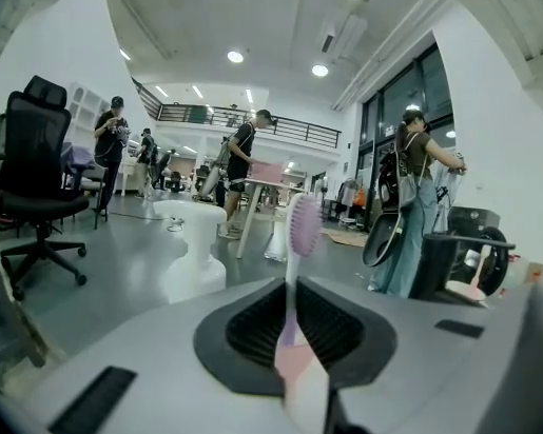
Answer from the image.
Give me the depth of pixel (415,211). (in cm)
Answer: roughly 86.0 cm
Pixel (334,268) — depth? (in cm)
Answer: roughly 158.7 cm
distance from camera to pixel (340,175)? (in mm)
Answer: roughly 5241 mm
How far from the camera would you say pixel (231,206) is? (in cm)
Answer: roughly 199.2 cm
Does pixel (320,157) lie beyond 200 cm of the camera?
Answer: yes
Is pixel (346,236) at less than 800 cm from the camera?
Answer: yes
